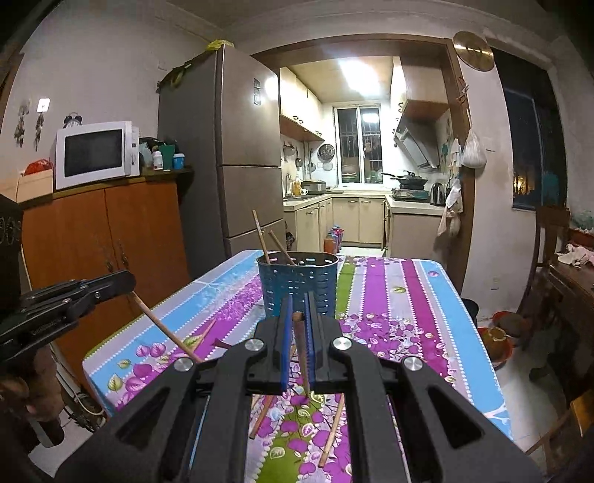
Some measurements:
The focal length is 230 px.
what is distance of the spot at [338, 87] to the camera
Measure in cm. 258.6 centimetres or so.
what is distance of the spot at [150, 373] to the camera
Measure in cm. 29.6 centimetres or so.
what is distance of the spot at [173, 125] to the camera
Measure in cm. 107.1 centimetres or so.
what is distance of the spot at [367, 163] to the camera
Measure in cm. 350.5 centimetres or so.
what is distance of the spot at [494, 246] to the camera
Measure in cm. 117.3 centimetres or so.
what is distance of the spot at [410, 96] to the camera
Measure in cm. 134.0 centimetres or so.
